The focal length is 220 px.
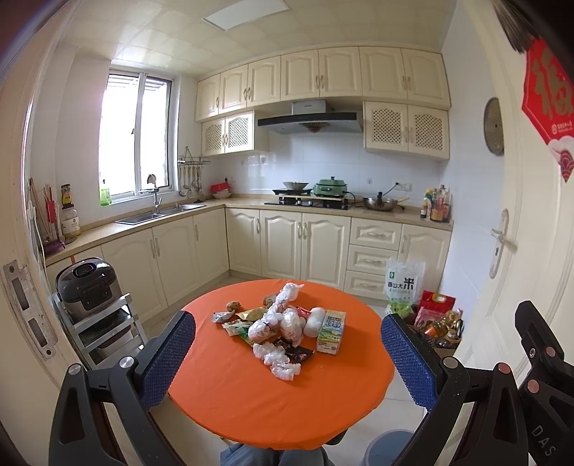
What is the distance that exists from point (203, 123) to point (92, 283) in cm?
252.4

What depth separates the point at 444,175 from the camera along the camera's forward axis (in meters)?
1.58

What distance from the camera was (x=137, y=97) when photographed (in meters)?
1.64

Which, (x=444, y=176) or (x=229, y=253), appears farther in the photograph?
(x=229, y=253)

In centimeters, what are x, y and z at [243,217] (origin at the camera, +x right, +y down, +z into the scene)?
(-43.9, -28.3, 229.2)

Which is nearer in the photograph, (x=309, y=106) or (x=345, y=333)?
(x=345, y=333)

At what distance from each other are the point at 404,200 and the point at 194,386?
86.35 inches

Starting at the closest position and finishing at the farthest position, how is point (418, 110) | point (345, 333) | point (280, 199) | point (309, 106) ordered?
point (345, 333), point (418, 110), point (309, 106), point (280, 199)

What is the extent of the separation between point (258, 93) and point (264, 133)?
54.2 cm

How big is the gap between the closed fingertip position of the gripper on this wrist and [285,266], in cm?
209.4

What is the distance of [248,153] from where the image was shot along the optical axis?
104.66 inches

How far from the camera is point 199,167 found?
264.4cm

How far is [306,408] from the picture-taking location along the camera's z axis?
0.34 meters

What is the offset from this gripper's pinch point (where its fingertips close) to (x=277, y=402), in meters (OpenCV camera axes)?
(-0.017, 0.260, 0.224)

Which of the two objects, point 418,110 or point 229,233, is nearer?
point 418,110

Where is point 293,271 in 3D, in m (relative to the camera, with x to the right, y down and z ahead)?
(0.065, 0.261, 2.192)

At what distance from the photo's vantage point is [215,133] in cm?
244.6

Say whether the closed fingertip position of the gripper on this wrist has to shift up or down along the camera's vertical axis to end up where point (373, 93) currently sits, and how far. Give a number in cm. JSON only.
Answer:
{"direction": "up", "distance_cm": 123.3}

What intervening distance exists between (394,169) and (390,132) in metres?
0.47

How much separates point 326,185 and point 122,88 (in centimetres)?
239.1

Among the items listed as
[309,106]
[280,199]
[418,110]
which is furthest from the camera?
[280,199]

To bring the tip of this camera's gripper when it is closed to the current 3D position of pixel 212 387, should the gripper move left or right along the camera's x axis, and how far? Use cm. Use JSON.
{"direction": "left", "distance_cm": 14.9}

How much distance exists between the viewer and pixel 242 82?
1928 mm

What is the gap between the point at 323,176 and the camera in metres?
2.31

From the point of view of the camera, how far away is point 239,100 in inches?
79.26

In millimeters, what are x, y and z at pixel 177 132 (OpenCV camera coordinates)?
(-1274, -1304, 2198)

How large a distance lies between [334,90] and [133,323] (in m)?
2.10
